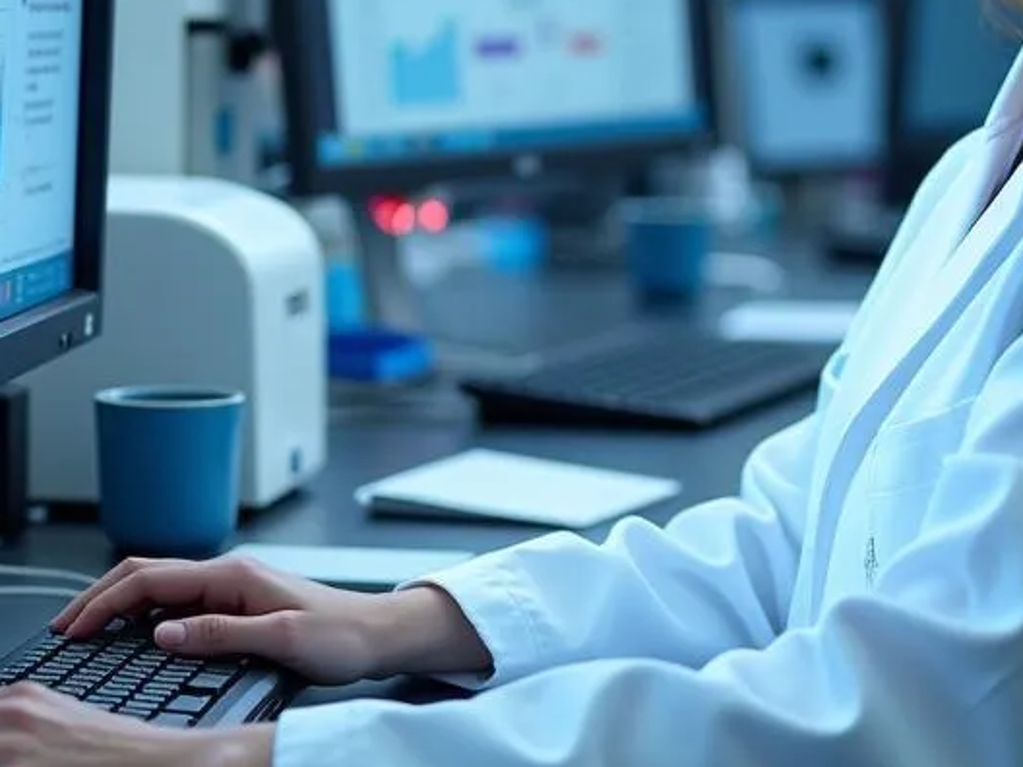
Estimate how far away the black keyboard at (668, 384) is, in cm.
184.8
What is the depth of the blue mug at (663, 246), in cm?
249.8
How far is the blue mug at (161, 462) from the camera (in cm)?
135.7
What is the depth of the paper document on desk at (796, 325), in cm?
230.9
